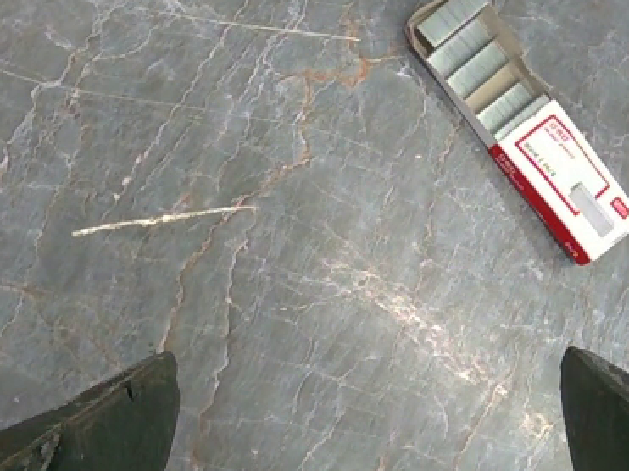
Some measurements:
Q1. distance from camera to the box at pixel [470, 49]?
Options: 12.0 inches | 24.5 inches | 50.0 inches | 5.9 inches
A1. 12.0 inches

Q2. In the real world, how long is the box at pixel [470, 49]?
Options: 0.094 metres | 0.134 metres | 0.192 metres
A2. 0.134 metres

